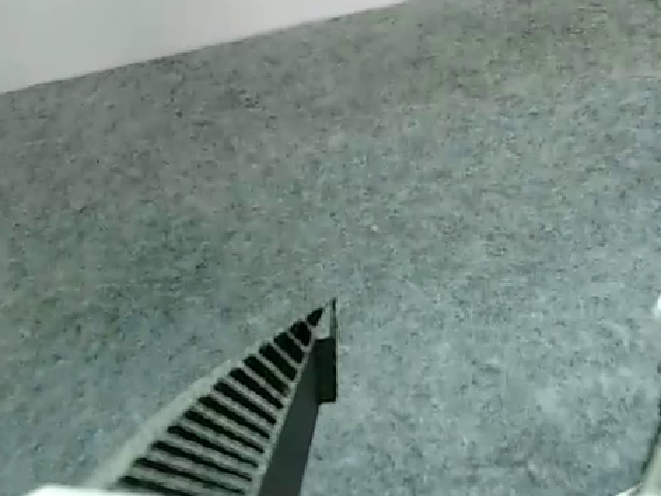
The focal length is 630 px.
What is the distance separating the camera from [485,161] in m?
0.31

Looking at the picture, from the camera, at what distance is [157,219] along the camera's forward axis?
0.32 metres

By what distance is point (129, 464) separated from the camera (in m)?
0.09

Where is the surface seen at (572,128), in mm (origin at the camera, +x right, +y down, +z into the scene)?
(122, -60, 312)

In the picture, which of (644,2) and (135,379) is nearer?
(135,379)

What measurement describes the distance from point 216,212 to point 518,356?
0.16 metres

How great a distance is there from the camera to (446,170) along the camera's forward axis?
0.31 meters

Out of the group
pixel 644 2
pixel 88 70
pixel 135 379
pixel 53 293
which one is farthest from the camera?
pixel 88 70

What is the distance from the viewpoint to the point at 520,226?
279 mm

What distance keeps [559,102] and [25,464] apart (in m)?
0.29

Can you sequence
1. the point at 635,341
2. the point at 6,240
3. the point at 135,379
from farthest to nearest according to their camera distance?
the point at 6,240 → the point at 135,379 → the point at 635,341

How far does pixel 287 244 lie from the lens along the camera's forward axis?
294mm

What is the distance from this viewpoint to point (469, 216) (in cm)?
28.7

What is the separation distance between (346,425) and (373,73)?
0.21 m

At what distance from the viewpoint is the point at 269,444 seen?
0.297 feet

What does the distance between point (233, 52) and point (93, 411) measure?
0.787 ft

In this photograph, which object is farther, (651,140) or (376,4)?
(376,4)

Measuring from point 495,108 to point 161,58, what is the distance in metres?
0.22

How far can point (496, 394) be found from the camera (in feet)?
0.76

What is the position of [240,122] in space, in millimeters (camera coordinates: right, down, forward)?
(-51, -70, 356)

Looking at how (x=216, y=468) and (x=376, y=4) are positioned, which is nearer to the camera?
(x=216, y=468)

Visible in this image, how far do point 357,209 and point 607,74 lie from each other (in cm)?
16.0

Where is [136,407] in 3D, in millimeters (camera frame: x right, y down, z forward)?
(-75, 62, 254)
